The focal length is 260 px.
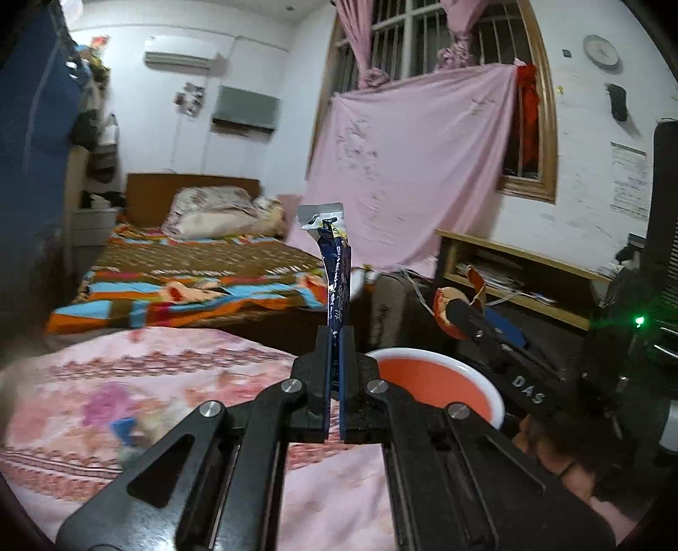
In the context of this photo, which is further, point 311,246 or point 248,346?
point 311,246

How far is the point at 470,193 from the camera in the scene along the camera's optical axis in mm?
1010

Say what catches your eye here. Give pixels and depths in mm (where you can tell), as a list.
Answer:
- striped colourful blanket [191, 288]: 858 mm
- pink patterned bedcover [127, 403]
- pink sheet [407, 170]: 1285 mm
- air conditioner [178, 59]
- dark blue snack wrapper [337, 271]: 144 mm

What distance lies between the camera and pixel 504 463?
42 mm

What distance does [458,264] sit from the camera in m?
0.79

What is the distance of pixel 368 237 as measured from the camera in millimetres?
1512

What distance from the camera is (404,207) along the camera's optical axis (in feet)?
4.28

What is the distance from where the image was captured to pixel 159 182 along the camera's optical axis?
6.260 ft

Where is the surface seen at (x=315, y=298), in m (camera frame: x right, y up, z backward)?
(-0.065, -0.095, -0.877)

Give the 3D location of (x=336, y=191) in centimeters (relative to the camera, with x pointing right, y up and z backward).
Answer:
(1.0, 52.9, -170.5)

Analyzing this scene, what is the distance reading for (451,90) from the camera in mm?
1020

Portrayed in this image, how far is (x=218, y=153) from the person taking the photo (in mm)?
2264

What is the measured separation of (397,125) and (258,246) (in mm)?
1197

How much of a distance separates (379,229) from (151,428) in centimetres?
140.5

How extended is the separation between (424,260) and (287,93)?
7.669 feet

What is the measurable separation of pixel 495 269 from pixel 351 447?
75.9 centimetres

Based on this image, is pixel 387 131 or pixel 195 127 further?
pixel 195 127

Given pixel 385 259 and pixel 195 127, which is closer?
pixel 385 259
